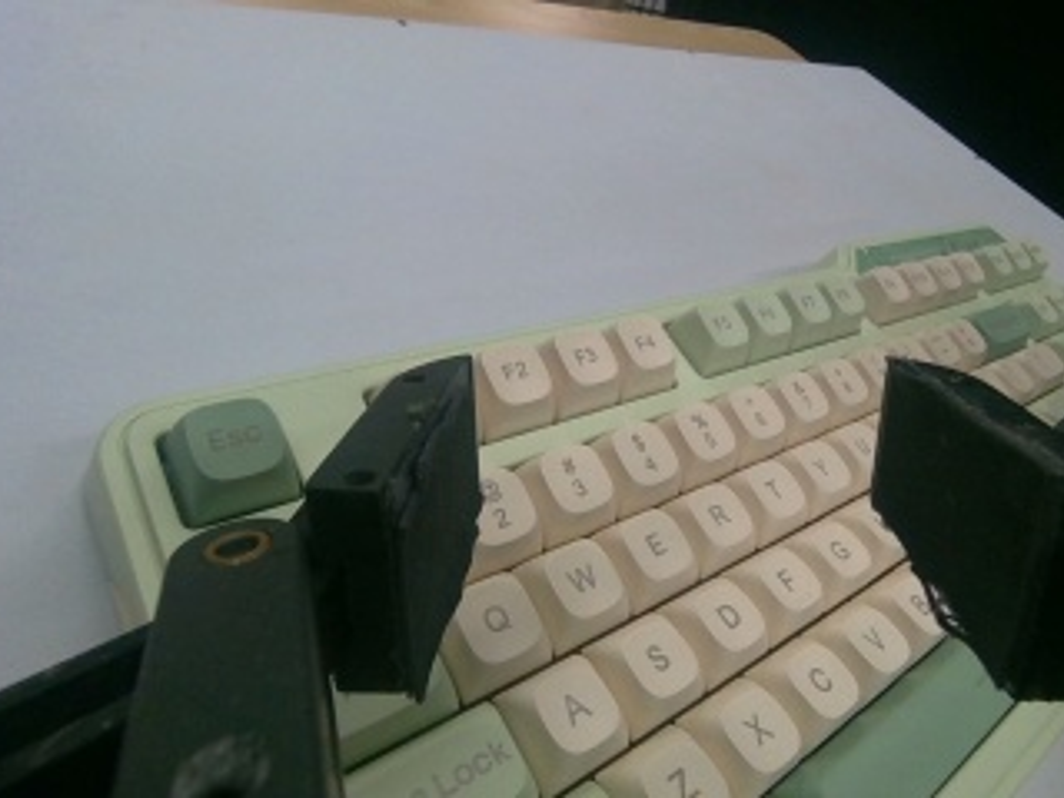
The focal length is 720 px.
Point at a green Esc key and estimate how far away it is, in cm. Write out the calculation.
Position in the image: (224, 450)
Edge pixels: (169, 476), (284, 442)
Size in pixels = sqrt((284 - 169)**2 + (476 - 442)**2) = 120 px
Physical size ~ 1.9 cm
Depth = focal length * physical size / size in pixels = 720 * 1.9 / 120 = 11.4 cm
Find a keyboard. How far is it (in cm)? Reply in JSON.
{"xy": [696, 650], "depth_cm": 13.7}
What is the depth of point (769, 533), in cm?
16.3
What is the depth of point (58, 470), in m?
0.146
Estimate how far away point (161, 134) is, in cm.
22.9
